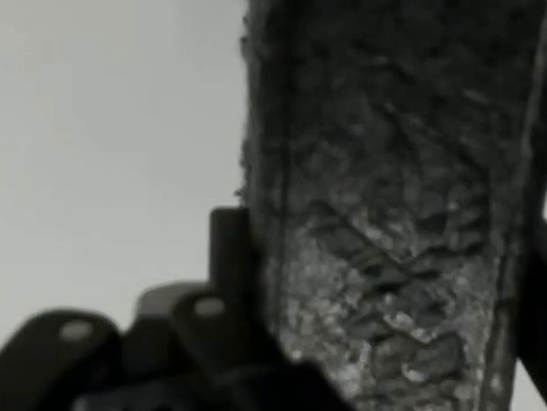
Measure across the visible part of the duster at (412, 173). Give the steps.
Actual span ≈ 4.8 cm
Endpoints: (243, 144), (545, 197)
Apparent span = √((545 − 243)² + (197 − 144)²) = 307 px
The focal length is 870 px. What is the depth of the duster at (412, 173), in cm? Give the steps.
Distance from the camera = focal length × actual span ÷ apparent span = 870 × 4.8 ÷ 307 = 13.6 cm
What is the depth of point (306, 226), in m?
0.136
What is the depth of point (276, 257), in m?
0.138
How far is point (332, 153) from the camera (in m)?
0.132
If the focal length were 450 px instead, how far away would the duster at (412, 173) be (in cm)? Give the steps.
Distance from the camera = focal length × actual span ÷ apparent span = 450 × 4.8 ÷ 307 = 7.0 cm
